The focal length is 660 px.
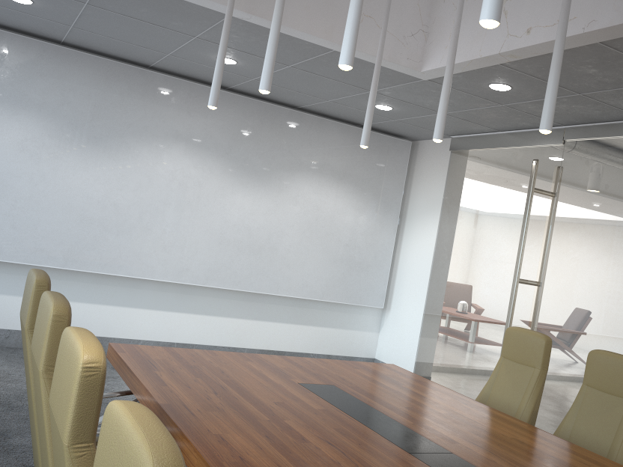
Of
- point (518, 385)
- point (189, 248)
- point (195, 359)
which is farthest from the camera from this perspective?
point (189, 248)

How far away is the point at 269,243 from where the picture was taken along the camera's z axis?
28.8ft

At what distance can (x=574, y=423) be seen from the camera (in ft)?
14.4

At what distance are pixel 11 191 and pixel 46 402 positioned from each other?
547cm

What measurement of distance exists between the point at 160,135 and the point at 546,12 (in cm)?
484

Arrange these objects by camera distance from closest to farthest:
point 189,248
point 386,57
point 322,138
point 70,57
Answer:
point 386,57 → point 70,57 → point 189,248 → point 322,138

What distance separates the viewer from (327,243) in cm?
917

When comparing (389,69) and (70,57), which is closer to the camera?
(389,69)

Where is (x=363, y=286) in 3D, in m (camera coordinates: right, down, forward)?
(0.74, 0.75, 9.48)

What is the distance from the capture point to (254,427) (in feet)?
10.2

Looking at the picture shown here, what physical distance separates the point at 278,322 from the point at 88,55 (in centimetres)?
415

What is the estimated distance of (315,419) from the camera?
3.42 m

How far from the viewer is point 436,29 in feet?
19.5

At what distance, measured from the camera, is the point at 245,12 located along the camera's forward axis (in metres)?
5.29

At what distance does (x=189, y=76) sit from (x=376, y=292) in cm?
395

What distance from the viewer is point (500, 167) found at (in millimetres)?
8086

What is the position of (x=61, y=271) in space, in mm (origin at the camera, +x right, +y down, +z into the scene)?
(-2922, 440, 7853)

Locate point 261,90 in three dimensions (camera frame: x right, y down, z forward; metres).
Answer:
(-0.30, -0.86, 3.99)

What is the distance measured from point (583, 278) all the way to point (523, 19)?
298cm

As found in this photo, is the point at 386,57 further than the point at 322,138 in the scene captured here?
No

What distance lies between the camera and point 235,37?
20.0 ft

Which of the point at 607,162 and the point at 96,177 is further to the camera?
the point at 96,177

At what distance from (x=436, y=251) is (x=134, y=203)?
3971 millimetres
